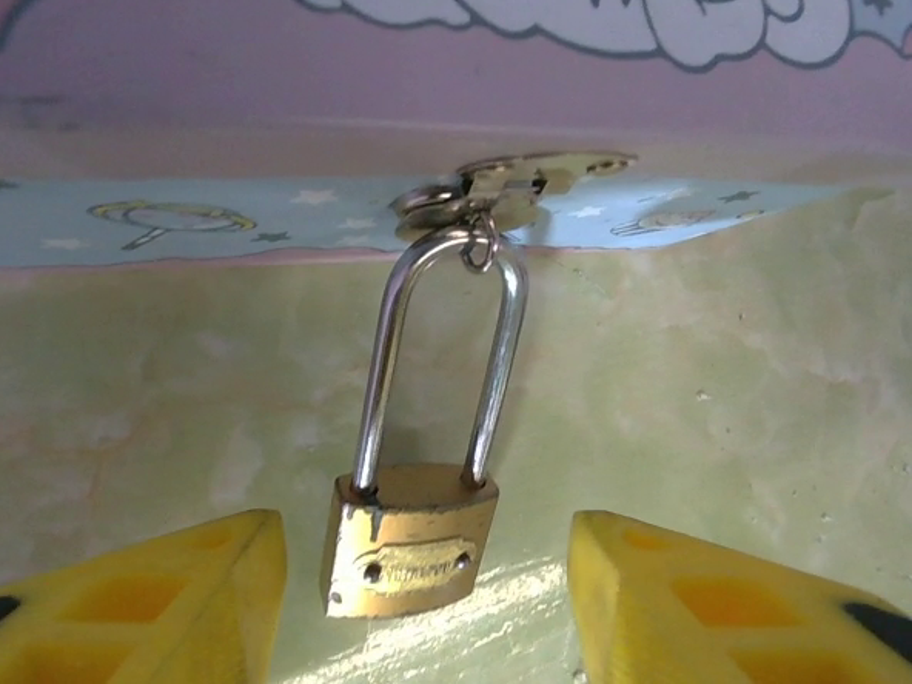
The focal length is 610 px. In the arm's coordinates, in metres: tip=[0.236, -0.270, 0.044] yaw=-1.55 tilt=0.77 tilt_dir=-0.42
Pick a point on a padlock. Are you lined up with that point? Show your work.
Padlock: at (412, 558)
Where the gripper would land, going straight down: (406, 496)
Offset right in the image ≈ 0.003 m
Offset up in the image ≈ -0.011 m
Image right, in the arm's axes = (cos(yaw), sin(yaw)) = (cos(-1.55), sin(-1.55)) = (0.021, -1.000)
Image up, in the arm's axes = (-sin(yaw), cos(yaw)) = (1.000, 0.021)
Move = offset right * image right + offset up * image up = 0.003 * (0.021, -1.000) + (-0.011) * (1.000, 0.021) = (-0.011, -0.003) m
Target = tip + move = (0.236, -0.270) + (-0.011, -0.003) = (0.225, -0.273) m
Distance to move = sqrt((-0.011)^2 + (-0.003)^2) = 0.011 m
Lined up (within 0.02 m)? 0.011 < 0.02, so yes
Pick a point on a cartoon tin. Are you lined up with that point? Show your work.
Cartoon tin: at (388, 53)
Where the gripper would land, going straight down: (406, 496)
Offset right in the image ≈ -0.022 m
Offset up in the image ≈ 0.044 m
Image right, in the arm's axes = (cos(yaw), sin(yaw)) = (cos(-1.55), sin(-1.55)) = (0.021, -1.000)
Image up, in the arm's axes = (-sin(yaw), cos(yaw)) = (1.000, 0.021)
Move = offset right * image right + offset up * image up = -0.022 * (0.021, -1.000) + 0.044 * (1.000, 0.021) = (0.044, 0.023) m
Target = tip + move = (0.236, -0.270) + (0.044, 0.023) = (0.280, -0.247) m
Distance to move = sqrt(0.044^2 + 0.023^2) = 0.050 m
Lined up (within 0.02 m)? 0.050 >= 0.02, so no
